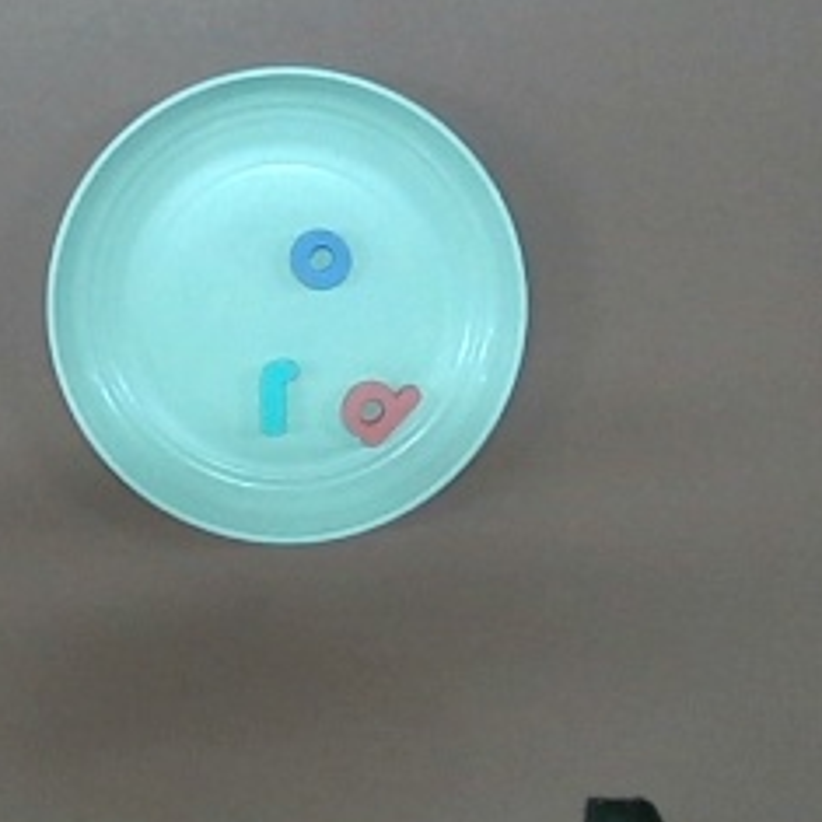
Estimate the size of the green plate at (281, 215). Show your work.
Real size ≈ 19.7 cm
Edge pixels: (47, 304), (526, 304)
Size in pixels = 526 − 47 = 479 px
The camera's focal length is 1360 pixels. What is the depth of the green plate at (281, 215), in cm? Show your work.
Distance from the camera = focal length × real size / size in pixels = 1360 × 19.7 / 479 = 55.9 cm
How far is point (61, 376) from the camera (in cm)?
55.7
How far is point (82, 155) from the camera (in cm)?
57.4
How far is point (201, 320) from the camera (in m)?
0.578
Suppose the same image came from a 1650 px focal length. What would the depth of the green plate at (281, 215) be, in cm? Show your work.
Distance from the camera = focal length × real size / size in pixels = 1650 × 19.7 / 479 = 67.9 cm
